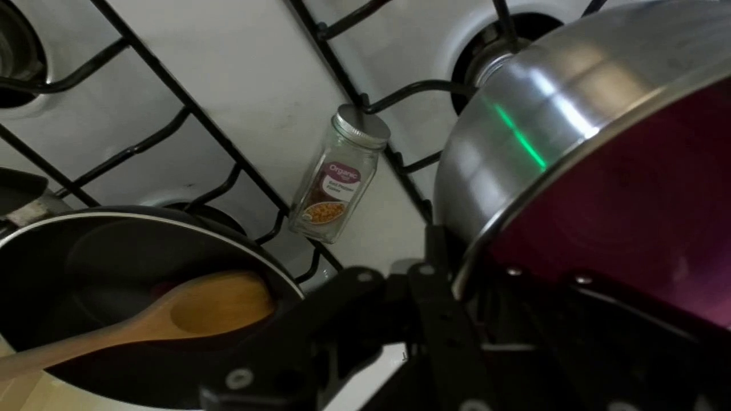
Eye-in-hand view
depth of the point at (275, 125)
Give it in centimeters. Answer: Roughly 32 cm.
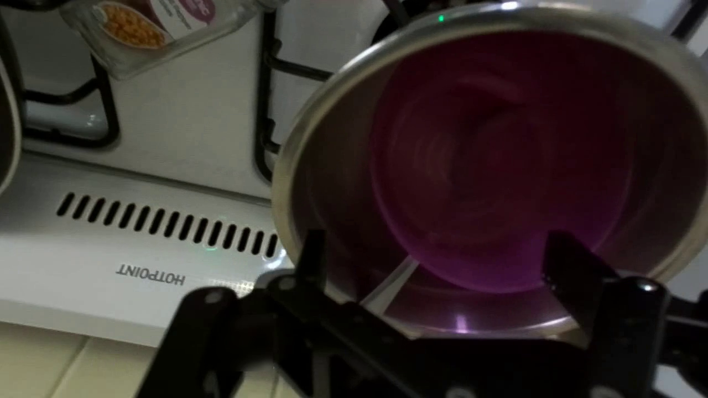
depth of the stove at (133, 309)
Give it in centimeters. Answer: Roughly 27 cm.
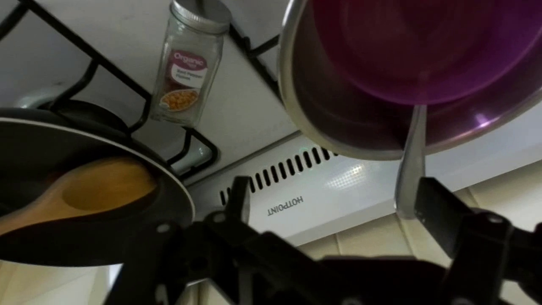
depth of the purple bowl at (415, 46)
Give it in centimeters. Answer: Roughly 20 cm.
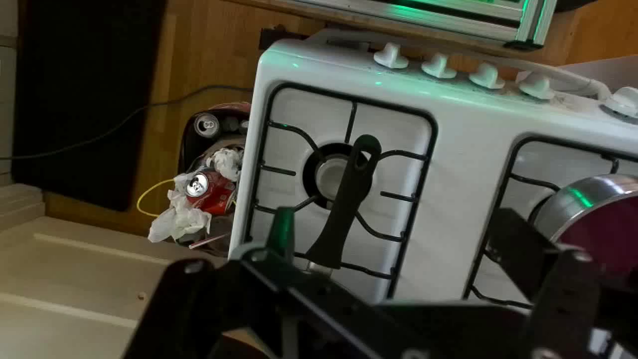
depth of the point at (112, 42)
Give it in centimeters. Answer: Roughly 146 cm.
